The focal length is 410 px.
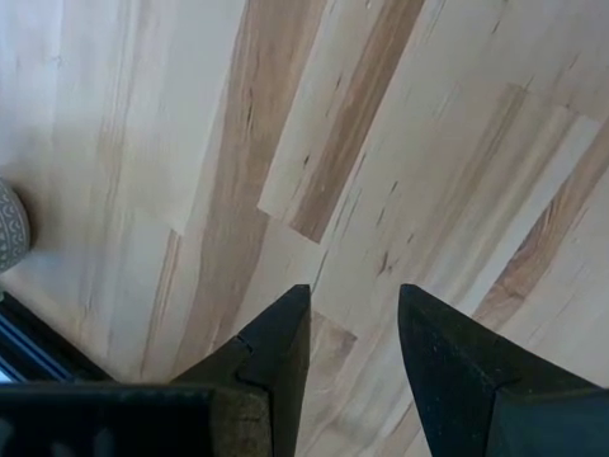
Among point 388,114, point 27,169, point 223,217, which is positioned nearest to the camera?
point 388,114

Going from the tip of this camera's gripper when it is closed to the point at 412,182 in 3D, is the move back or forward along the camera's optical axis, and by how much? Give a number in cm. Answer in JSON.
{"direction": "forward", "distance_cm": 8.9}

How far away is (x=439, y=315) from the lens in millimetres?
85

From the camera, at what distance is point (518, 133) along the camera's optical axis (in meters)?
0.171

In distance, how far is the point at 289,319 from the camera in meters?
0.082

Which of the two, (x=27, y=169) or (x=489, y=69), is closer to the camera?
(x=489, y=69)

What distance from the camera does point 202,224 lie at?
0.268 meters

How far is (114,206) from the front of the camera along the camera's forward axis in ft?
0.990

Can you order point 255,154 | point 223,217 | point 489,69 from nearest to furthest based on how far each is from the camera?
1. point 489,69
2. point 255,154
3. point 223,217

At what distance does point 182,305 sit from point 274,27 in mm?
195

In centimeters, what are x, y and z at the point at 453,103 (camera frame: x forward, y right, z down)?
(18.0, 6.6, -5.6)

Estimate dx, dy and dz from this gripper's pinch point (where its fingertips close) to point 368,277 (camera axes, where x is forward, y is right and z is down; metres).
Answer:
(0.114, 0.020, 0.007)

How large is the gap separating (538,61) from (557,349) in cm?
13.0

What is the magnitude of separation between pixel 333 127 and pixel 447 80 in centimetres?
5.9

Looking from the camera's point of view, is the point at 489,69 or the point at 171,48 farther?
the point at 171,48

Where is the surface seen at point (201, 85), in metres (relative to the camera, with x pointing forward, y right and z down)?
(0.239, -0.059, -0.082)

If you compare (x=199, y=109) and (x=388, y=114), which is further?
(x=199, y=109)

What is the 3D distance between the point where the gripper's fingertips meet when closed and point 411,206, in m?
0.105

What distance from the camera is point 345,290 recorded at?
23.2 centimetres

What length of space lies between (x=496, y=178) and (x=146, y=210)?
0.731 feet

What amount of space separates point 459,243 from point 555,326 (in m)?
0.058

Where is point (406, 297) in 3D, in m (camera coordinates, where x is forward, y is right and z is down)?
(0.100, 0.025, 0.017)

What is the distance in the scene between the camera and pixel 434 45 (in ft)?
0.580

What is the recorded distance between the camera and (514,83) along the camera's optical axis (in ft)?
0.547

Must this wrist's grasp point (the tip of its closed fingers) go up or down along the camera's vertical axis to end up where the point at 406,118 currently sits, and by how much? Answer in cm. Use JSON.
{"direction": "up", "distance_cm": 7.1}

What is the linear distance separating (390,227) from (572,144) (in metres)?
0.088

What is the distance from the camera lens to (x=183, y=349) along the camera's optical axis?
31.2 centimetres
